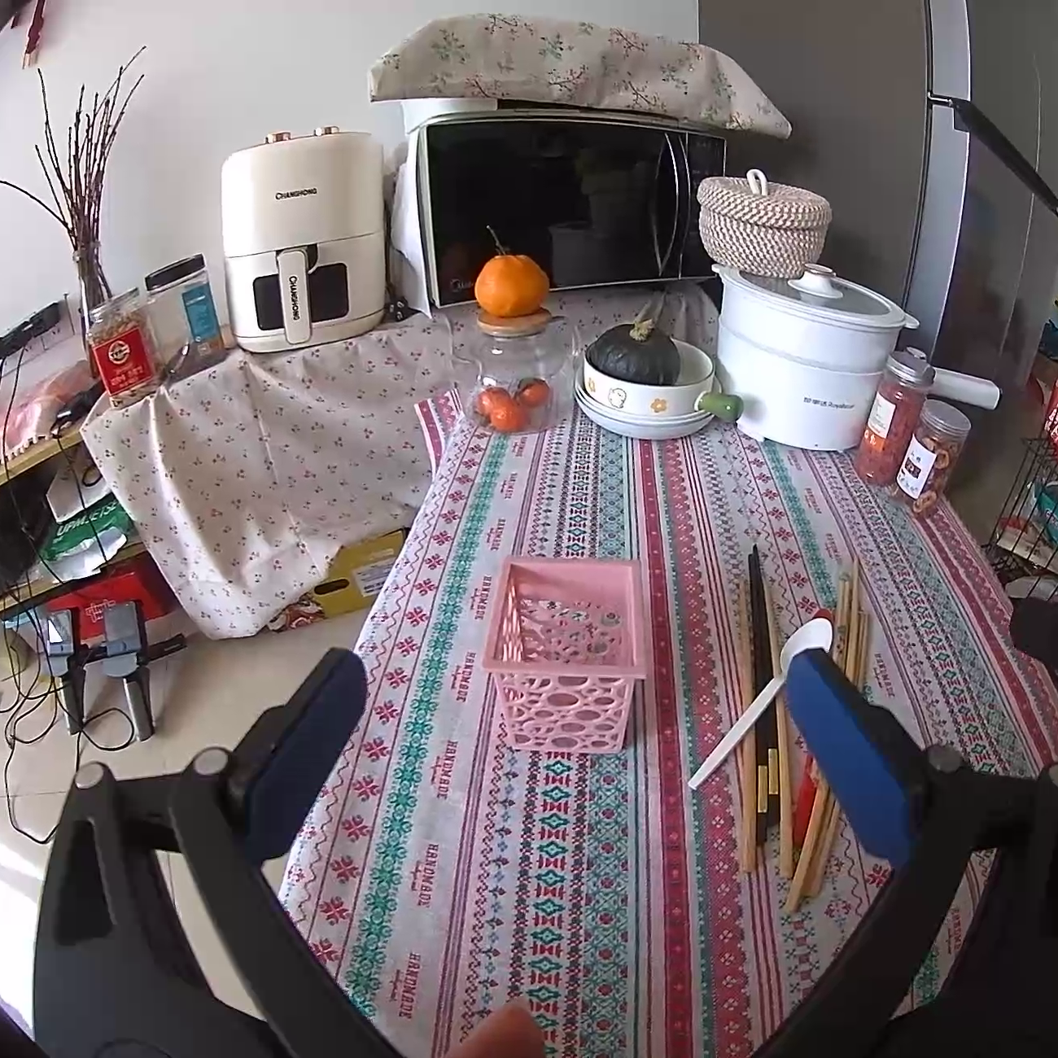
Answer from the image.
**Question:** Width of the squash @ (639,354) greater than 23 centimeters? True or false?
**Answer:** false

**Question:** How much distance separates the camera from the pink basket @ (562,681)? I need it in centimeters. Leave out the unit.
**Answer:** 23.1

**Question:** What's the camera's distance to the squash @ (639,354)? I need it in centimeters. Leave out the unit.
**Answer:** 51.1

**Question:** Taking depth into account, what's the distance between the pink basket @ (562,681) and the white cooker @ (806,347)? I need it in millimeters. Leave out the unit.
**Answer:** 413

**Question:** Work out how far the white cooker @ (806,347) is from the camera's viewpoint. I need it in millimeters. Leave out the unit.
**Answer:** 453

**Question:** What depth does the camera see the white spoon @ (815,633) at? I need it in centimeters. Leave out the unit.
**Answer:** 32.7

